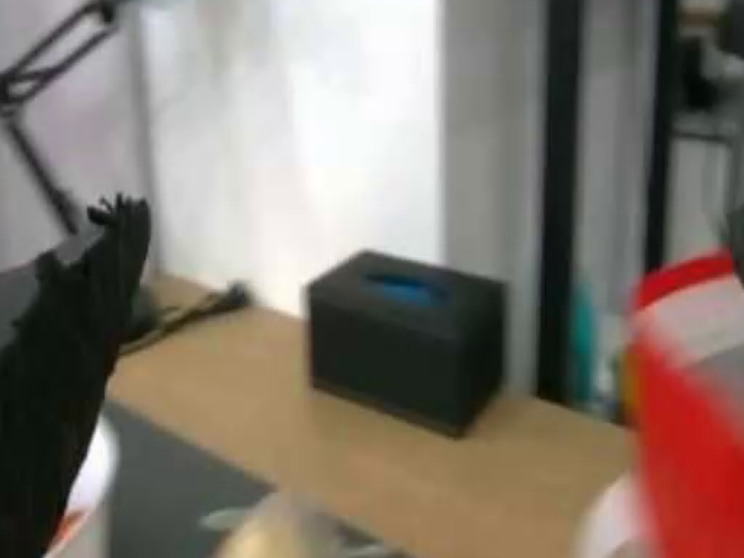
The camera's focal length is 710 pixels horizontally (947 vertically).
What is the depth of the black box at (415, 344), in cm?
79.2
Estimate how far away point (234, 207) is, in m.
1.039
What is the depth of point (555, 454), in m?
0.714
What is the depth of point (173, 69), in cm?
105.7
